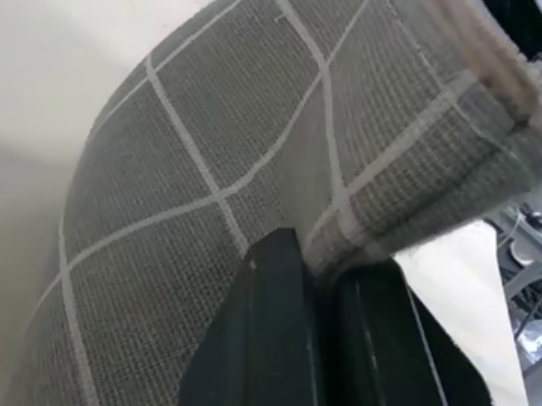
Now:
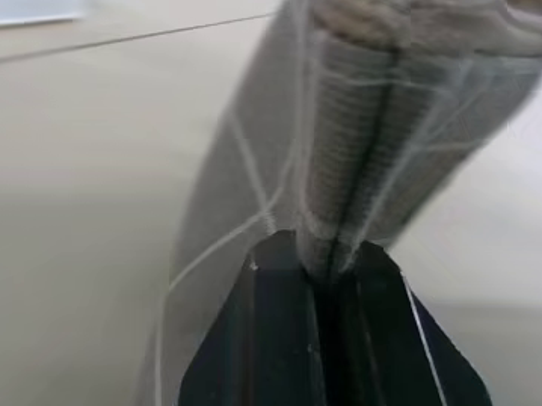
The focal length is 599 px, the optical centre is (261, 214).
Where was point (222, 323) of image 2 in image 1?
on the gripper
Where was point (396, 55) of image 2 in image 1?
on the gripper
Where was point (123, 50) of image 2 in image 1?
out of view
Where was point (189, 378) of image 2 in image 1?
on the gripper
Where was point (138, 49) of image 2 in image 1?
out of view
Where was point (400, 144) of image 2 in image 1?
on the gripper
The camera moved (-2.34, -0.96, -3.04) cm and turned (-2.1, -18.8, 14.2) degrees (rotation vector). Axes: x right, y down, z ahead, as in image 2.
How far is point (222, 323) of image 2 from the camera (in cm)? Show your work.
In image 1: it moves with the camera, so can't triangulate
Depth by eye ≈ 6.8 cm
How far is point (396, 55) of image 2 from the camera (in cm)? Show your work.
In image 1: it moves with the camera, so can't triangulate
Depth by eye ≈ 5.8 cm
